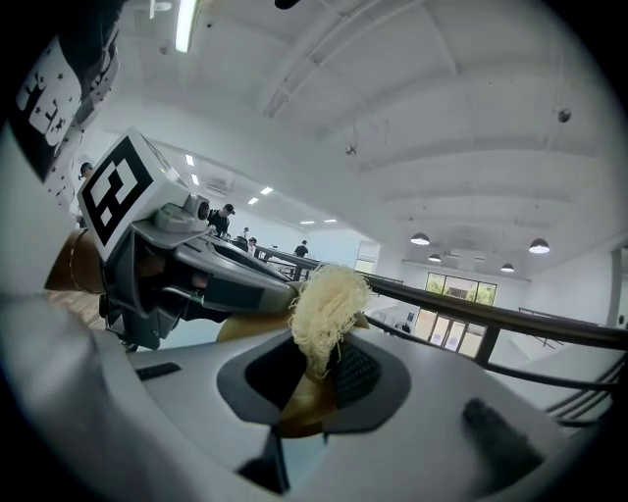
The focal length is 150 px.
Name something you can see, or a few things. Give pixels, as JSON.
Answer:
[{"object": "soft scrubber", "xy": [323, 300]}]

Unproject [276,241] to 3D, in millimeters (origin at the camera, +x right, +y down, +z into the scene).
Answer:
(-1960, -338, 6587)

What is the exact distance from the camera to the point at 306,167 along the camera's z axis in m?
2.998

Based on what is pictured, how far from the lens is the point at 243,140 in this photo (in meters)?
2.143

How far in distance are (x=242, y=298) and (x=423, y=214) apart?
5.871m

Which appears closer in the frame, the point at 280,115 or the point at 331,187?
the point at 280,115

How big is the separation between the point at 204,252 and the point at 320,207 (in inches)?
139.28

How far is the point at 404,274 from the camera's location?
680.3cm

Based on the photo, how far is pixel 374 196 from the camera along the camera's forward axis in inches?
177.84

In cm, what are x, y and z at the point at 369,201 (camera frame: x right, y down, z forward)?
(159.8, -151.3, 442.8)

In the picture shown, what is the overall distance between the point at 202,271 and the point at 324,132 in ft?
11.789

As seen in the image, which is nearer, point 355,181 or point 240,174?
point 240,174

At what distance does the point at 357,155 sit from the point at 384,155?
2.114 feet

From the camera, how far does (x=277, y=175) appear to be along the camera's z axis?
2701 mm

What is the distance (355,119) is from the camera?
85.31 inches

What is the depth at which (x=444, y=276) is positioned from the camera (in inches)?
215.10

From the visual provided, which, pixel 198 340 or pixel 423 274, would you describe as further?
pixel 423 274

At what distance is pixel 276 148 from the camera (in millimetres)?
2520
